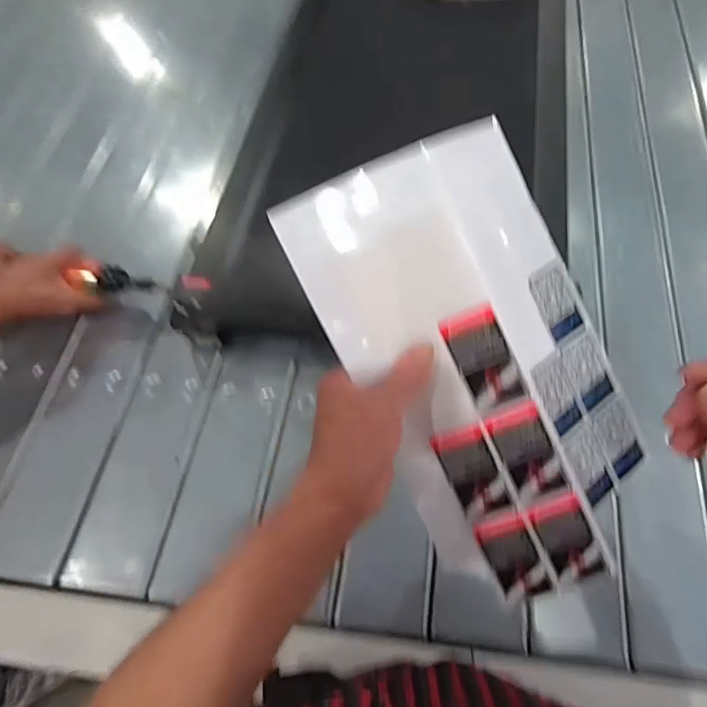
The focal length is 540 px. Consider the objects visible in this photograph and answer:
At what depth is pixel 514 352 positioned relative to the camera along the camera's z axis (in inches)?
12.56

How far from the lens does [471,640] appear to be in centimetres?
57.7

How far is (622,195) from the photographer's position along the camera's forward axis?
776mm

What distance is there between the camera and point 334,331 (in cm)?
32.0

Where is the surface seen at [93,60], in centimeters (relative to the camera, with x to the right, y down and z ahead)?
(-58.7, -67.6, 121.8)

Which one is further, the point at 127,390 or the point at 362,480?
the point at 127,390

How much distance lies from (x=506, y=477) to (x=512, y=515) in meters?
0.028

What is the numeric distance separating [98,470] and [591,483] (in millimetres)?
570

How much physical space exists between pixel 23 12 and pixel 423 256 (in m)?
1.666

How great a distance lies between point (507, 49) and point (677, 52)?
329mm

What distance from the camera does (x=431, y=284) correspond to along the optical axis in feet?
1.037

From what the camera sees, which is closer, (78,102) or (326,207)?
(326,207)

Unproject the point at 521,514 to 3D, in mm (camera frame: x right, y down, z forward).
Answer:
(110, 101, 350)

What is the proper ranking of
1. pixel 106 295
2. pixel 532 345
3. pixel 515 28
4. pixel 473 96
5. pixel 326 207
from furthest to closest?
pixel 473 96 > pixel 515 28 > pixel 106 295 > pixel 532 345 > pixel 326 207

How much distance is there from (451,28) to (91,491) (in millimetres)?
992

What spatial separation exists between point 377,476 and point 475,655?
14.02 inches

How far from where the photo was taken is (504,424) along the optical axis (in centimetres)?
33.3

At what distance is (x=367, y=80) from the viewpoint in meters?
1.063

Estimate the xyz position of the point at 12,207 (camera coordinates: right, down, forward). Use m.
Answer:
(-0.622, -0.277, 1.033)

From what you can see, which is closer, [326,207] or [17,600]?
[326,207]

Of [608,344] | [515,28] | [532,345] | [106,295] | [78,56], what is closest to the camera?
[532,345]

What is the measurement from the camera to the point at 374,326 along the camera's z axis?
0.320 meters

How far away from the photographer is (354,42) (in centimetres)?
103.4
